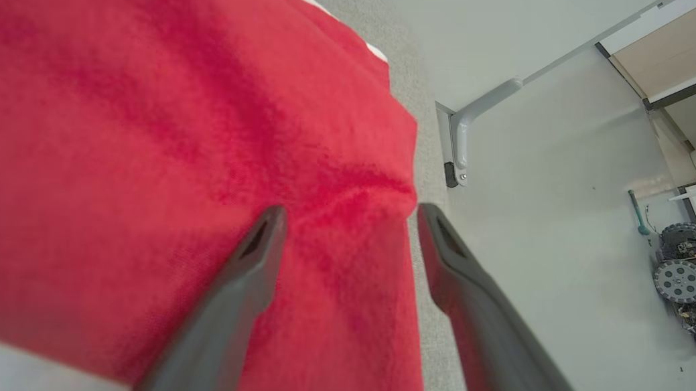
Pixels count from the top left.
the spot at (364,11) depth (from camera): 23.8 cm.
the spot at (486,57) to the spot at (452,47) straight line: 8.2 cm.
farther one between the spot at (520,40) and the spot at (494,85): The spot at (494,85).
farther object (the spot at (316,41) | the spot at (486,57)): The spot at (486,57).
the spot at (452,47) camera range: 66.9 cm.
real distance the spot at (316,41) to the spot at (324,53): 0.6 cm.
